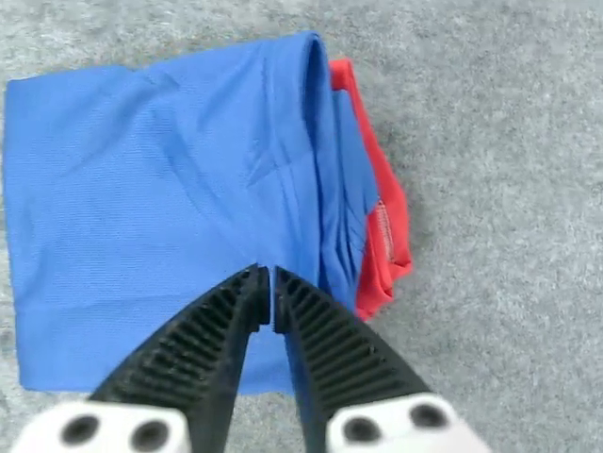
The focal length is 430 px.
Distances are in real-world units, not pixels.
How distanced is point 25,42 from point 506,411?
377mm

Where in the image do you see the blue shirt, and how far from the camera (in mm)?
(142, 189), 205 mm

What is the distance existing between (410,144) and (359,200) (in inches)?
4.12

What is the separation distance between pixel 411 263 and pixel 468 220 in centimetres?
6.0

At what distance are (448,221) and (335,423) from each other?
22.4 centimetres

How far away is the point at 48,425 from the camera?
73 mm

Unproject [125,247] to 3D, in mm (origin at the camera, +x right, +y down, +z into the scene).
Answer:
(-82, 13, 207)

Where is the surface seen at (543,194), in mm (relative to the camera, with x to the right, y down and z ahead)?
(162, -17, 282)

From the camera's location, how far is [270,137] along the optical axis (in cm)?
17.4

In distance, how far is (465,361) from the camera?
0.925 feet

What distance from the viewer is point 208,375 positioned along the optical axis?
9.0 centimetres

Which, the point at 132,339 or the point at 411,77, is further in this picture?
the point at 411,77

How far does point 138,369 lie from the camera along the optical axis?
0.090 meters

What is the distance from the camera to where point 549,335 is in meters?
0.286

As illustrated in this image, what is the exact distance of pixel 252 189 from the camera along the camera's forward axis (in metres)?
0.185

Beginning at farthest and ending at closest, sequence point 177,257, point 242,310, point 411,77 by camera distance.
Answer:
point 411,77 > point 177,257 > point 242,310

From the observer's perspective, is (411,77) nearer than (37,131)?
No

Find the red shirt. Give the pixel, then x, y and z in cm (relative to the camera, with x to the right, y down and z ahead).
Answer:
(382, 227), at (4.3, 0.3, 21.1)

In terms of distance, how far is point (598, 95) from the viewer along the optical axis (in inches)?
11.11
